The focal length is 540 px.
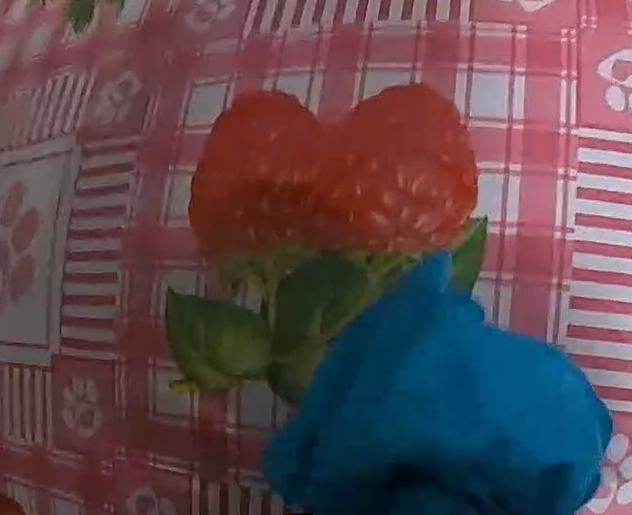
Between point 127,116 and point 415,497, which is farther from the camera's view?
point 127,116

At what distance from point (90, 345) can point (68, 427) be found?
0.091 feet

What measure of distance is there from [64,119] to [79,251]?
51 mm

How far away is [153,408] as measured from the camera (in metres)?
0.14

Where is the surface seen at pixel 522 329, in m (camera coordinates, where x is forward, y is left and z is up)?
(0.115, -0.046, -0.015)

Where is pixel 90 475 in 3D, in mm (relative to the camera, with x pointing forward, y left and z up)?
(148, 73, -62)

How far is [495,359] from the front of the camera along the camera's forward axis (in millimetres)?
92

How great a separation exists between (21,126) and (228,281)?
11.7cm

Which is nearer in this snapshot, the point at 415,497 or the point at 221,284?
the point at 415,497

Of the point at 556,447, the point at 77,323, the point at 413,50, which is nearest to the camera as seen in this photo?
the point at 556,447

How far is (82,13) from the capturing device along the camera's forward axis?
183 mm

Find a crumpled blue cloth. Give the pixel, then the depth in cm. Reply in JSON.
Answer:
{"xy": [439, 455], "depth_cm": 9.1}

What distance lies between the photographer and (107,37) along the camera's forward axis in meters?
0.17

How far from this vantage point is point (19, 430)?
0.16 metres

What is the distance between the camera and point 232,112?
0.15 meters

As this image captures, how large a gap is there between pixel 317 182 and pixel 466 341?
0.199 feet

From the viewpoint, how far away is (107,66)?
171 mm

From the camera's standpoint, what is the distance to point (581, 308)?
0.364 ft
